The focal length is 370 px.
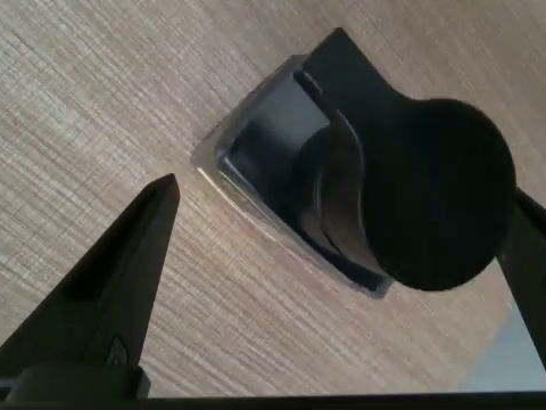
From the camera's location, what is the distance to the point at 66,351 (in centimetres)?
6.7

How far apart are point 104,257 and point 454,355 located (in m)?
0.235

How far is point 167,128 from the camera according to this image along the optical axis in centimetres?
17.1

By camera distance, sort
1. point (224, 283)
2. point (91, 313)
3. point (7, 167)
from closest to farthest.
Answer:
point (91, 313)
point (7, 167)
point (224, 283)

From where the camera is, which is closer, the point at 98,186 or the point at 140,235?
the point at 140,235

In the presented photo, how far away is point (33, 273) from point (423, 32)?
0.229m

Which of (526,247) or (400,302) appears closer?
(526,247)

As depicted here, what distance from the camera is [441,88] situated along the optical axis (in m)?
0.210

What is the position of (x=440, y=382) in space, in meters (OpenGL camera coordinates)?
(0.110, -0.116, -0.236)

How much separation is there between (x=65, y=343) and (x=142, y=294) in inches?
1.02

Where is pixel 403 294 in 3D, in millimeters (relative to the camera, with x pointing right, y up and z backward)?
(78, -53, -217)

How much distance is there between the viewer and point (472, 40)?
212 mm

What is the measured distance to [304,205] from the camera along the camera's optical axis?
0.271ft

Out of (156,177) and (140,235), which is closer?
(140,235)

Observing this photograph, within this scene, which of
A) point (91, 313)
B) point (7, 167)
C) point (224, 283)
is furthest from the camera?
point (224, 283)

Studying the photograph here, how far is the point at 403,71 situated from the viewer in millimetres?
202

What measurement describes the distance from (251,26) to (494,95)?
0.503 feet

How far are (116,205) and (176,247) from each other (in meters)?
0.033

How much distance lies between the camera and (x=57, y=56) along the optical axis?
0.514 ft

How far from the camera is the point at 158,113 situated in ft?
0.556

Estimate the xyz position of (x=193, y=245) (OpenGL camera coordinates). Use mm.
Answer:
(-38, -19, -180)

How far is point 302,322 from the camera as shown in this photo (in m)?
0.201
